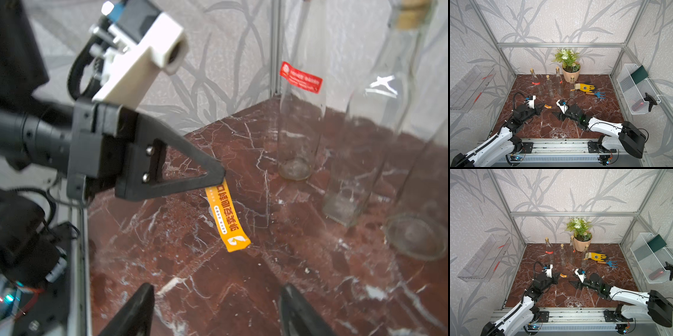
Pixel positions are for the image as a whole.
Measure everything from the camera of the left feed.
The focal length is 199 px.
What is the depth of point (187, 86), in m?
0.627
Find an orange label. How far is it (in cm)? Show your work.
Pixel: (229, 217)
Edges: (214, 221), (235, 213)
Span in the image = √((235 - 214)² + (221 - 213)²) = 22 px
Physical span ≈ 2.0 cm
Depth = focal length × physical span / span in the image = 199 × 2.0 / 22 = 18.1 cm
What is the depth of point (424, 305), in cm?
23.0
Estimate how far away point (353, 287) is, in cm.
25.5
